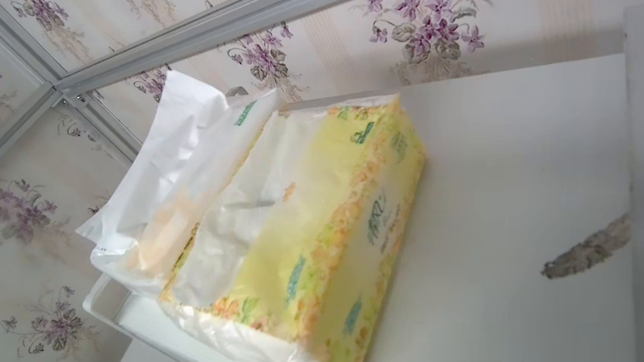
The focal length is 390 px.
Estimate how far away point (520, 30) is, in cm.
37.1
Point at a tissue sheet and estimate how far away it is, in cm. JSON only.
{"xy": [278, 280], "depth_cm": 16.0}
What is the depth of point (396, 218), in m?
0.19
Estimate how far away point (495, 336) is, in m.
0.15
